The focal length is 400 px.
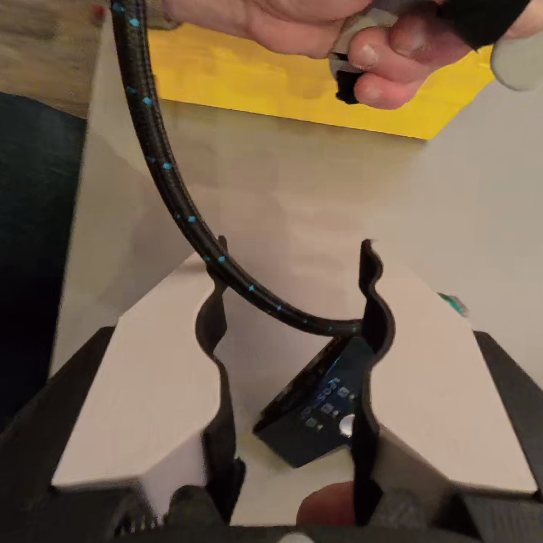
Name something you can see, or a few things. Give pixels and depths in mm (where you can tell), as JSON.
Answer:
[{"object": "cable", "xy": [125, 10]}, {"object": "small black switch box", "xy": [315, 408], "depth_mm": 205}, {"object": "yellow bin", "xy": [281, 83], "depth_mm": 332}]

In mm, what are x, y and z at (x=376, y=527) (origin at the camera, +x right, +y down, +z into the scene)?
(14, 34, 51)

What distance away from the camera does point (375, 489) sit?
0.214m

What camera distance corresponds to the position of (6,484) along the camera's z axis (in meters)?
0.063

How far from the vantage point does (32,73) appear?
122.4cm

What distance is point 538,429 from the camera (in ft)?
0.220

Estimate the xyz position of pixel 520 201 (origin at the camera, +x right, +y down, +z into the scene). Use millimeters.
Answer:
(259, -71, 402)

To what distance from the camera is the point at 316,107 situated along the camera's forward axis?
0.360 metres

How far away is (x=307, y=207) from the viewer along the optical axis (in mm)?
332

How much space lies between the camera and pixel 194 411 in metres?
0.073

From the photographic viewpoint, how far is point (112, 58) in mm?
356
